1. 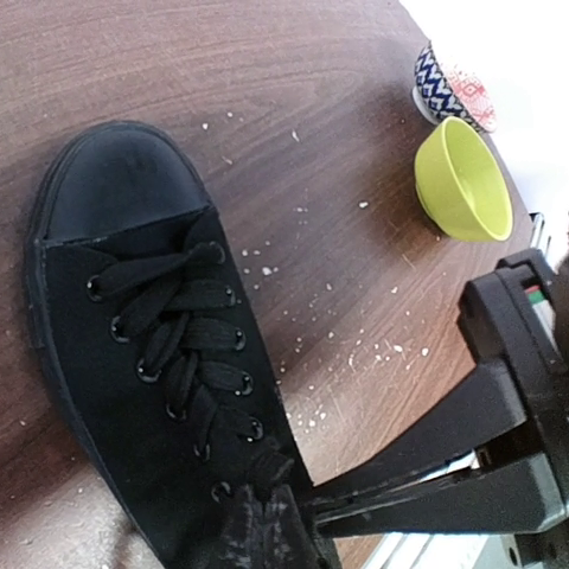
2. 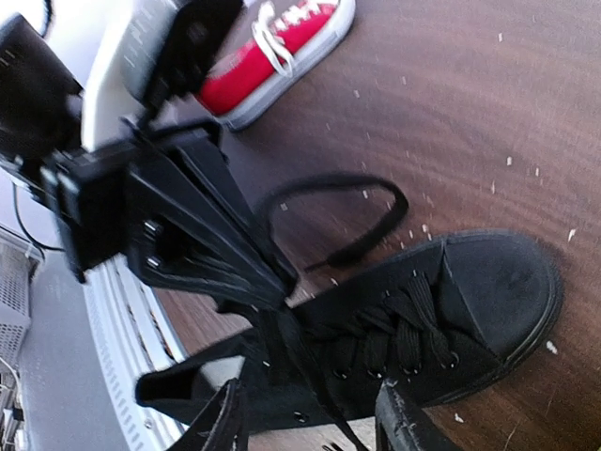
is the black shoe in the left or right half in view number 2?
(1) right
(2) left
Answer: (1) right
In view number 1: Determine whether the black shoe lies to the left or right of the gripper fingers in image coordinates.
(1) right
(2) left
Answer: (2) left
